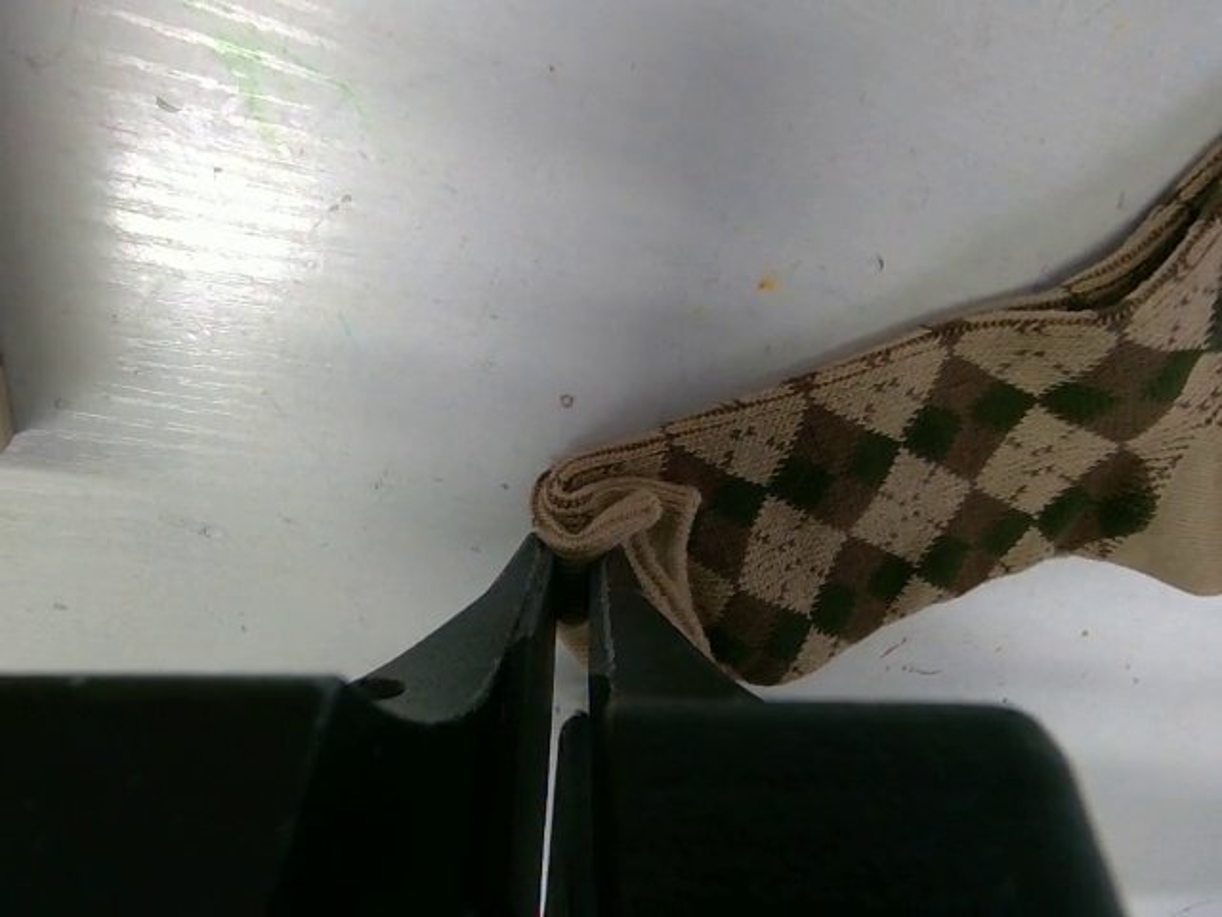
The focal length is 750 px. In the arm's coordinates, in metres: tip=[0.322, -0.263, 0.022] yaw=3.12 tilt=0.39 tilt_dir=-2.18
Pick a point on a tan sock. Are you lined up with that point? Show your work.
Tan sock: pixel (795, 516)
Where the gripper would land: (578, 552)
Gap right in the picture ≈ 0.049 m
Gap up in the picture ≈ -0.003 m
Picture right, in the arm's axes = (cos(yaw), sin(yaw)) = (cos(3.12), sin(3.12)) = (-1.000, 0.022)
Picture up, in the arm's axes = (-sin(yaw), cos(yaw)) = (-0.022, -1.000)
Move = gap right · picture right + gap up · picture up = 0.049 · (-1.000, 0.022) + (-0.003) · (-0.022, -1.000) = (-0.049, 0.004) m
Goal = tip + move = (0.322, -0.263) + (-0.049, 0.004) = (0.273, -0.259) m
Distance to move = √((-0.049)² + 0.004²) = 0.049 m
Lined up (within 0.02 m)? 0.049 ≥ 0.02, so no
